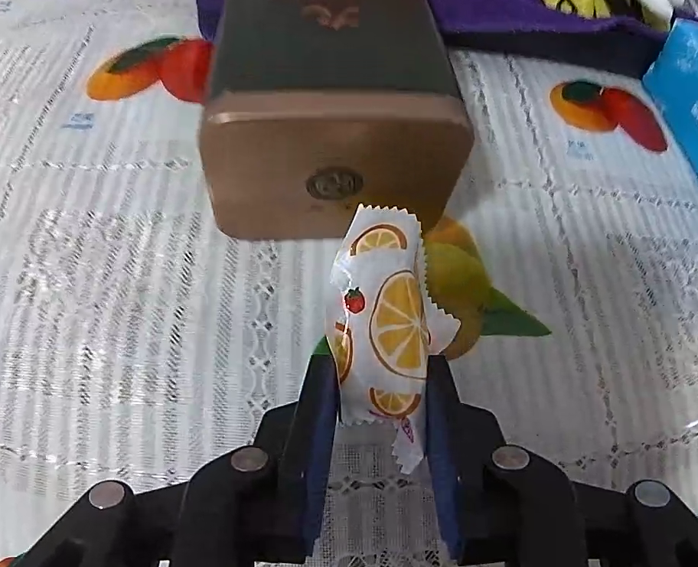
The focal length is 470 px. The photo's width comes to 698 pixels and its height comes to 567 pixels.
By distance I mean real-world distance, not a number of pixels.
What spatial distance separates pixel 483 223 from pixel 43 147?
20.2 cm

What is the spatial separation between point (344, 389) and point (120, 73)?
0.648 ft

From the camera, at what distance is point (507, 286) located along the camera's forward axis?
0.565ft

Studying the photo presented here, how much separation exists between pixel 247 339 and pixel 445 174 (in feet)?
0.276

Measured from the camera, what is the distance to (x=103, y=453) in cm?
13.0

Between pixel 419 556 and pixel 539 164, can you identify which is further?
pixel 539 164

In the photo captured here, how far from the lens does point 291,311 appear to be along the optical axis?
159 mm

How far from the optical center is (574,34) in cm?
21.8

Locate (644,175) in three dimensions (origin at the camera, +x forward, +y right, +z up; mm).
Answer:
(211, 158, 56)

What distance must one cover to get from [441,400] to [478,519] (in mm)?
32

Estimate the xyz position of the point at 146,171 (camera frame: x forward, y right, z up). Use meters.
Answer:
(0.179, -0.085, 0.045)

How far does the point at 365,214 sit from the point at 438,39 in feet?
0.231

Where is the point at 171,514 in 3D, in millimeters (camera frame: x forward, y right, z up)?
(69, -30, -40)

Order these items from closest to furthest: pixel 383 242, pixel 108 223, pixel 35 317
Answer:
pixel 383 242 < pixel 35 317 < pixel 108 223

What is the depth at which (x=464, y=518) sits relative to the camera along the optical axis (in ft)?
0.218

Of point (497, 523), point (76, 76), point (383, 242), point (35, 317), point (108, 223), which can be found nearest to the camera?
point (497, 523)

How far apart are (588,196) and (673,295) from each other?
0.063m

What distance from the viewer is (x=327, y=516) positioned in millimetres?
131

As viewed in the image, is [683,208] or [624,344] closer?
[624,344]

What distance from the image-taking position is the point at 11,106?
18.8cm

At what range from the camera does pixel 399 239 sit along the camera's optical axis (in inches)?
4.66

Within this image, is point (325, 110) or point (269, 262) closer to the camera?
point (325, 110)

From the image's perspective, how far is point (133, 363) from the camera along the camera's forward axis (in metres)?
0.144
